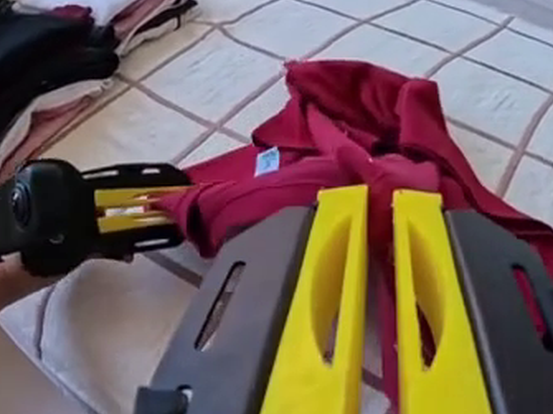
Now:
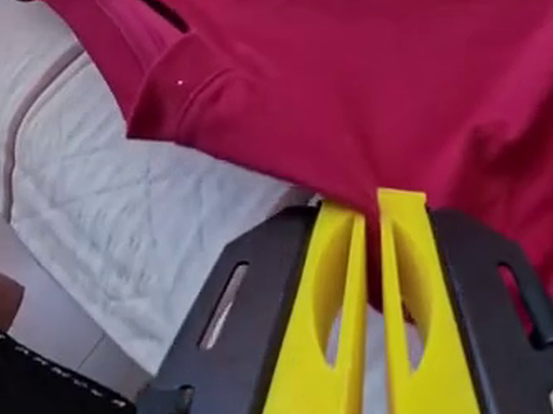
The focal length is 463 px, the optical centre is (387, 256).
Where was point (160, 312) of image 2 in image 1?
out of view
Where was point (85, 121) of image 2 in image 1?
hidden
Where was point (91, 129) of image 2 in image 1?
hidden
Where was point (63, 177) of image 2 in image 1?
out of view
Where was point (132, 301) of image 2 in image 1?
out of view
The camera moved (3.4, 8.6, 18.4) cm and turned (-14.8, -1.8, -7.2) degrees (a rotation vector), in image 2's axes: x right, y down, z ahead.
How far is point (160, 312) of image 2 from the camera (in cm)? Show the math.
Same point in image 1: out of view, so can't triangulate
Depth by eye: about 25.6 cm
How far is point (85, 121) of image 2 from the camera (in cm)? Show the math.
Same point in image 1: hidden, so can't triangulate
Depth by eye: about 25.3 cm
